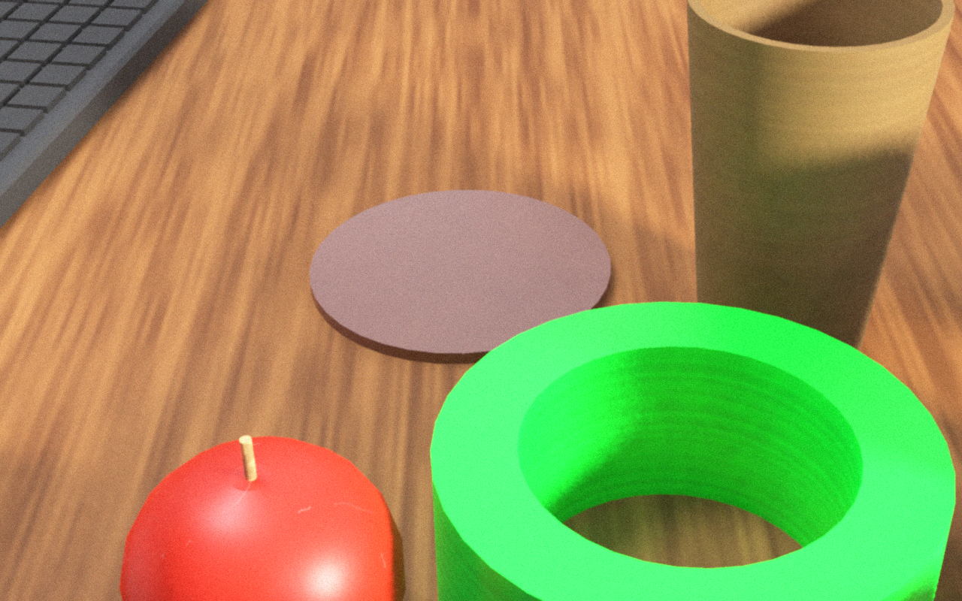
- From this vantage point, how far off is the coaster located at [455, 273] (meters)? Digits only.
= 0.461
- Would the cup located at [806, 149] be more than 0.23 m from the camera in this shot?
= Yes
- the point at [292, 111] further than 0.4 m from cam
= Yes
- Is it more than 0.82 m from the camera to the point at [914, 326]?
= No
